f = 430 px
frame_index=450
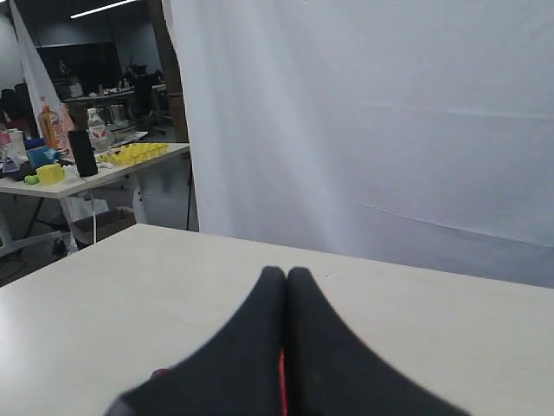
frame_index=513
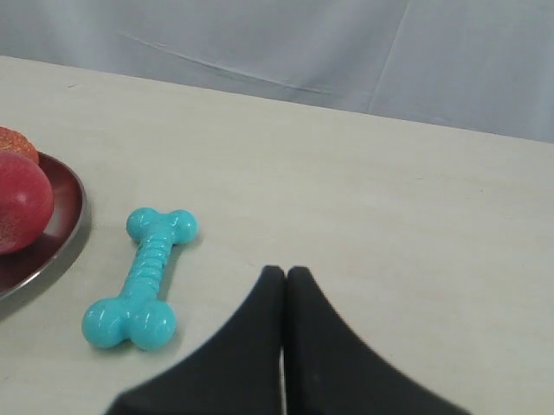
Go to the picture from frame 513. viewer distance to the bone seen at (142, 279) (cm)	31.5
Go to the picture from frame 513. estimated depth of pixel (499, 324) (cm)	35.2
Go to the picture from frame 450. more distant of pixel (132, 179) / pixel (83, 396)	pixel (132, 179)
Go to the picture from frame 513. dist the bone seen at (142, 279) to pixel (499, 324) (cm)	28.7
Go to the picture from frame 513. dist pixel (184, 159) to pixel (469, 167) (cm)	37.0
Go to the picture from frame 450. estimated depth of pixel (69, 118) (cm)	193.7
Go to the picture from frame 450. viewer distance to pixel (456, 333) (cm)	53.8
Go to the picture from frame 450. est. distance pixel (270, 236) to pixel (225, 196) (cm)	17.4
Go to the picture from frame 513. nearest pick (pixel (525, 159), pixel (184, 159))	pixel (184, 159)
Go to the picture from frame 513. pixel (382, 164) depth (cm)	54.8
